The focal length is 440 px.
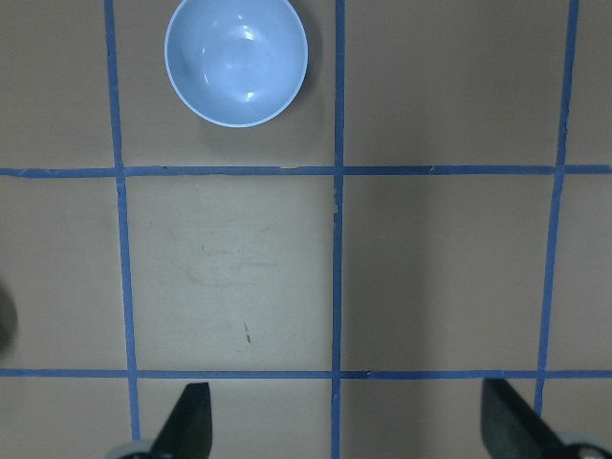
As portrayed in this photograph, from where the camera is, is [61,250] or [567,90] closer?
[567,90]

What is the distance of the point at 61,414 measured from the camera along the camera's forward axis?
1.760 feet

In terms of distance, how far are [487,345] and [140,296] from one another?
40.7 centimetres

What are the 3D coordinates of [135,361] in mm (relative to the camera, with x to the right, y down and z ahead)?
(-205, 155, 525)

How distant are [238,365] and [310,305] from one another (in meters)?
0.113

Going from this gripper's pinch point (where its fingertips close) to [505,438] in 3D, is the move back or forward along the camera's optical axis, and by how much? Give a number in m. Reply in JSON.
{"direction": "back", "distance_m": 0.033}

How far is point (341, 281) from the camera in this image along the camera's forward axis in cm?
50.7

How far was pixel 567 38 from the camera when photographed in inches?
18.24

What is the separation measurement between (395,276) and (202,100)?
281mm

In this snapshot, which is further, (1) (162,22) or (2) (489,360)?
(2) (489,360)

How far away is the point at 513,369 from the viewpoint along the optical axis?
0.522 metres

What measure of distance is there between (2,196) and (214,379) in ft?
1.042

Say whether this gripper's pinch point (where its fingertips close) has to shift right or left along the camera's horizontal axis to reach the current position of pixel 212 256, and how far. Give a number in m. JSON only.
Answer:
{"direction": "left", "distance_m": 0.121}

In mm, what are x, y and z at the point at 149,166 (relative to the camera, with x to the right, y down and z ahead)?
(-175, -71, 489)

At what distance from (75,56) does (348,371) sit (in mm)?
462

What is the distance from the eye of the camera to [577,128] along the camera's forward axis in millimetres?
478

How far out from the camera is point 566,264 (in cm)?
50.2

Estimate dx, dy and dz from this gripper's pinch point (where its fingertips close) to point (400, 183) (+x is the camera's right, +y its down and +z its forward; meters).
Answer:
(0.088, -0.111, 0.329)

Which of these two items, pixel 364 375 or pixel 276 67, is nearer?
pixel 276 67

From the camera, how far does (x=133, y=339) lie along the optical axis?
521 millimetres

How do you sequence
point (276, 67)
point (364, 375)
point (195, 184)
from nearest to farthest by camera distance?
point (276, 67)
point (195, 184)
point (364, 375)

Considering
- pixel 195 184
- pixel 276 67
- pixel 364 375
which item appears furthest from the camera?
pixel 364 375

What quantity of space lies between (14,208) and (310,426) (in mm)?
424

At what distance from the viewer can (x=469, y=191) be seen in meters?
0.490

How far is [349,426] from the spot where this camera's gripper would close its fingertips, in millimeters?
416

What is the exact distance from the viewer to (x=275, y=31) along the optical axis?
0.439 meters

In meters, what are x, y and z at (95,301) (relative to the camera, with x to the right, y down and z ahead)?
(-0.247, 0.082, 0.514)
